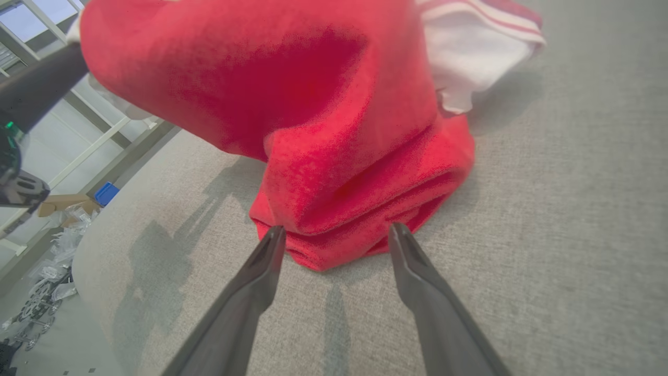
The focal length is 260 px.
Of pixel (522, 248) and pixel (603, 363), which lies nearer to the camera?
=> Pixel (603, 363).
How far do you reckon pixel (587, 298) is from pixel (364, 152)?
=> About 91 mm.
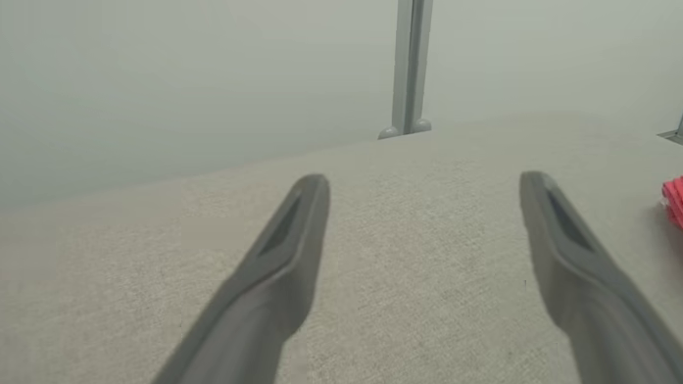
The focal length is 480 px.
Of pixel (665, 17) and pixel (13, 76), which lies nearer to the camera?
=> Pixel (13, 76).
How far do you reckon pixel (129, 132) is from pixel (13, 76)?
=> About 132 mm.
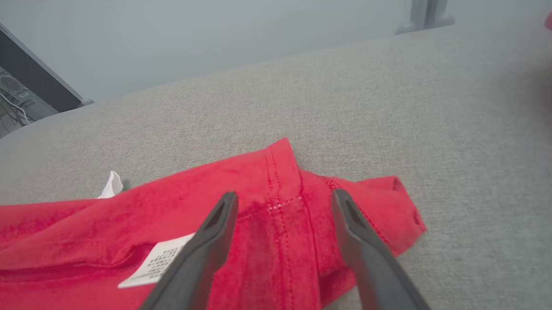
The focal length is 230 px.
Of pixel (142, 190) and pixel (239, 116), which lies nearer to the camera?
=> Pixel (142, 190).
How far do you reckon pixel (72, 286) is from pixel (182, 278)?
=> About 134 mm.
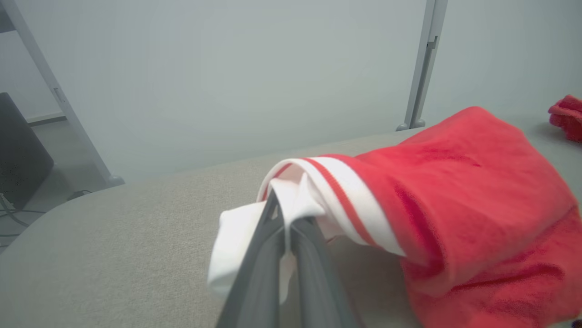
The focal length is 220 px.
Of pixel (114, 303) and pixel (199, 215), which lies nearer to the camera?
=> Pixel (114, 303).
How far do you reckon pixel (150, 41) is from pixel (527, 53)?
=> About 1141 mm.
